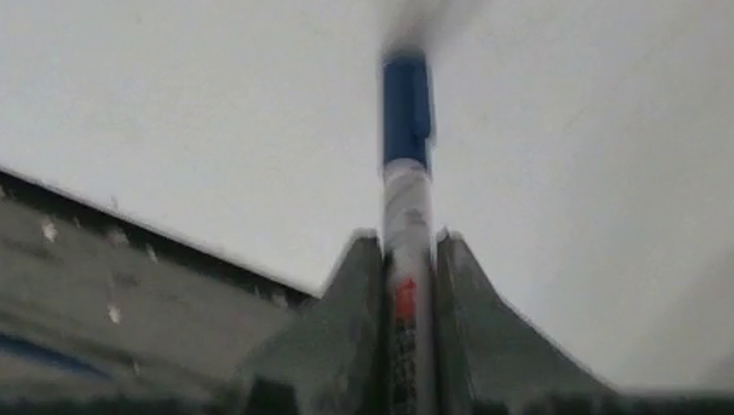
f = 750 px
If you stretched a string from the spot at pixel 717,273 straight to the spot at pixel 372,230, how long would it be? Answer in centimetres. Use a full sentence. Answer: The direct distance between the spot at pixel 717,273 and the spot at pixel 372,230 works out to 12.9 cm.
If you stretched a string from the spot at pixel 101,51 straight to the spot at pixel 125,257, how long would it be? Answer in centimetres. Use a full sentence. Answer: The direct distance between the spot at pixel 101,51 and the spot at pixel 125,257 works out to 6.7 cm.
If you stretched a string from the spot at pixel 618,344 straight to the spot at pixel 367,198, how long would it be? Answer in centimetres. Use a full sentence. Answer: The direct distance between the spot at pixel 618,344 and the spot at pixel 367,198 works out to 12.8 cm.
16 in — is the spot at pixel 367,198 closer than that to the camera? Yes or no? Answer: yes
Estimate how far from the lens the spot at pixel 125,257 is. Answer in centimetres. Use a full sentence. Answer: In camera coordinates, the spot at pixel 125,257 has a depth of 22.6 cm.
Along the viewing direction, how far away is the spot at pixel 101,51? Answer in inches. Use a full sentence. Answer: Looking through the camera, the spot at pixel 101,51 is about 7.3 in away.
